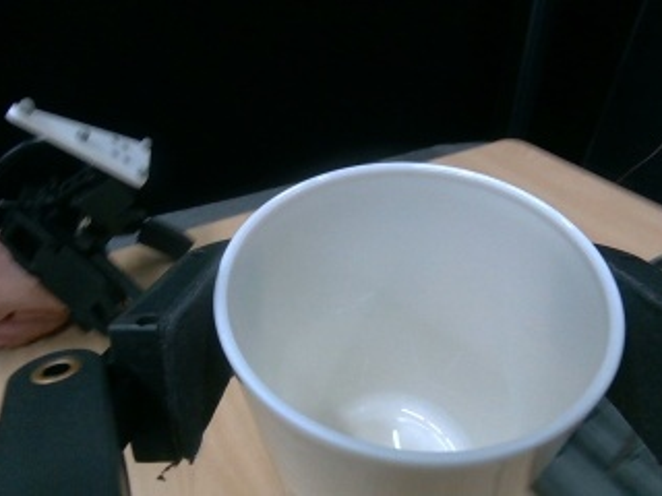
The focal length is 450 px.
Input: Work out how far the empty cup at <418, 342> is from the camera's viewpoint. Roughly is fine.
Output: 135 millimetres
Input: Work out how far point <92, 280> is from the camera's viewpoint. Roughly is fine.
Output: 268 millimetres
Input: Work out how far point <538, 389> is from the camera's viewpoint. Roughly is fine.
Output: 92 millimetres
